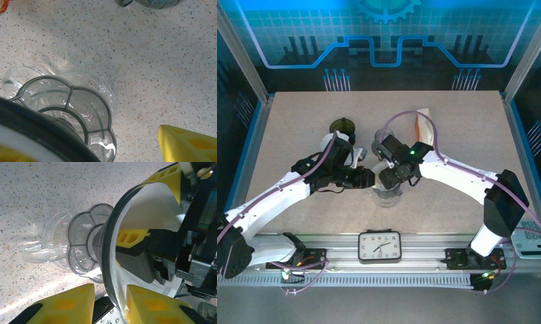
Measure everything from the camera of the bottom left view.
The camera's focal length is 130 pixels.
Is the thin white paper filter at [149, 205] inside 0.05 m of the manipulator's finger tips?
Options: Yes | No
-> No
